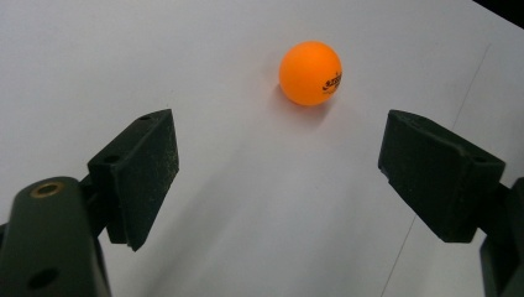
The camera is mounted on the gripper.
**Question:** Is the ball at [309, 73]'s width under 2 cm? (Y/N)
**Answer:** N.

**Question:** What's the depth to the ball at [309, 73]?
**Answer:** 15.6 cm.

